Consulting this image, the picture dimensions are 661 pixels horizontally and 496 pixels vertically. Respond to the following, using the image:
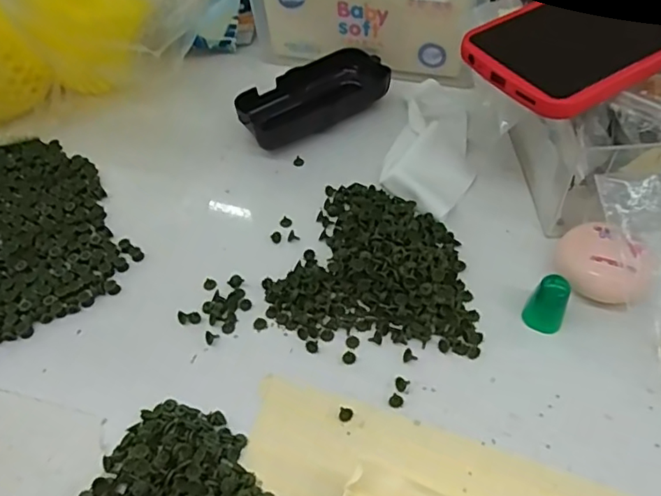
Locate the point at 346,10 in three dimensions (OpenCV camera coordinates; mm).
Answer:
(11, -172, 402)

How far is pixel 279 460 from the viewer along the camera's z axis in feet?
0.85

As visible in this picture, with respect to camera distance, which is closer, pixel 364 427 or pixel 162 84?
pixel 364 427

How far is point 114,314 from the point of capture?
1.033 ft

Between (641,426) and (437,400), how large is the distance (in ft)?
0.31

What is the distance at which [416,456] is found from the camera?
10.11 inches

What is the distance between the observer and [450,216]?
341mm

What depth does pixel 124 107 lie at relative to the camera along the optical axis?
1.363 ft

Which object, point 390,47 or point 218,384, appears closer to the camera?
point 218,384

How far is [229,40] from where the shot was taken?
45.8 centimetres

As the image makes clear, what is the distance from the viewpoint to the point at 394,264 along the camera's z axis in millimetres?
303

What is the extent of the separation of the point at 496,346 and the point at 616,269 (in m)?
0.07

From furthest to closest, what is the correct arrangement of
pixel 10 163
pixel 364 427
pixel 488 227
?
pixel 10 163 > pixel 488 227 > pixel 364 427

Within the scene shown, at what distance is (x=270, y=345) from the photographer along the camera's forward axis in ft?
0.97

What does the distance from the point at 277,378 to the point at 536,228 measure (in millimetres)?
179

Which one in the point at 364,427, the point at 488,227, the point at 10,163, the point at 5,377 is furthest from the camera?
the point at 10,163

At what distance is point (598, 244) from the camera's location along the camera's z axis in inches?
11.65

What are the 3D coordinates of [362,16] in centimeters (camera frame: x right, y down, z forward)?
(2.3, -16.7, 40.3)

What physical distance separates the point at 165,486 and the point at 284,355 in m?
0.08

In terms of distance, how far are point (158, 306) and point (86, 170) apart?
0.13m

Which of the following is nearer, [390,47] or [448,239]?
[448,239]

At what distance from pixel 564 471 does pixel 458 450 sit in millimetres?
47

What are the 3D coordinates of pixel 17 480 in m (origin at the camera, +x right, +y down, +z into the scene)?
(-0.145, 0.108, 0.259)
